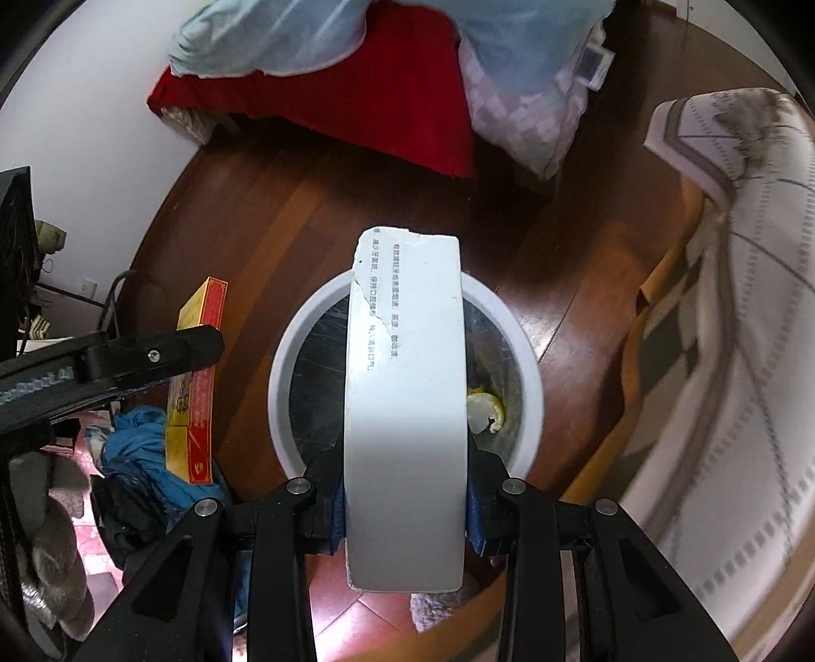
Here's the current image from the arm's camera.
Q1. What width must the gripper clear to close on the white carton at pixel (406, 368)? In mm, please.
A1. Around 35 mm across.

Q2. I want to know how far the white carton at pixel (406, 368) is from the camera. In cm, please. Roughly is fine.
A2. Close to 9 cm.

